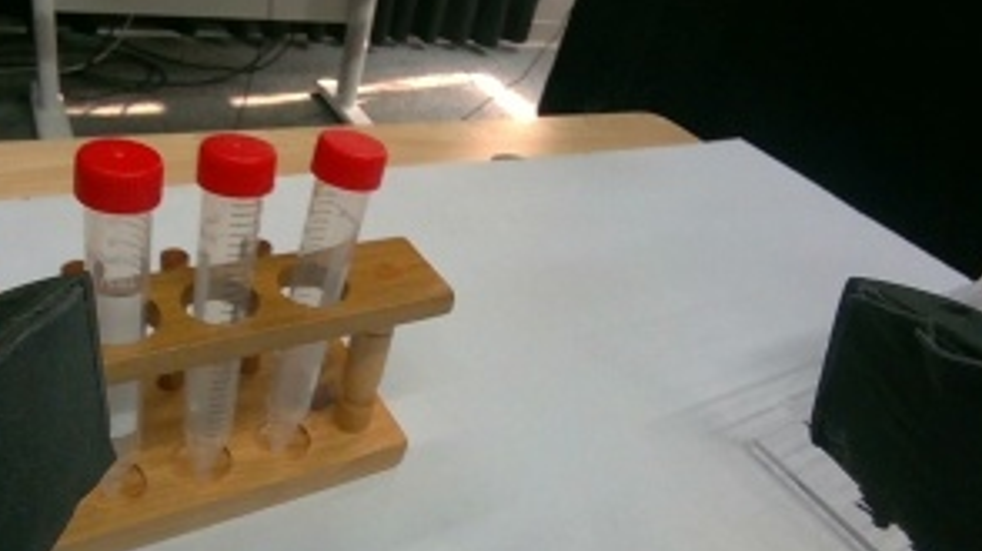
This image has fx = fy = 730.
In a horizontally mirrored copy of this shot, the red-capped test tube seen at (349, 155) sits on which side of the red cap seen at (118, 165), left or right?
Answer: left
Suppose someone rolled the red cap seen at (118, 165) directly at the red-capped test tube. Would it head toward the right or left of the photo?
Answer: right
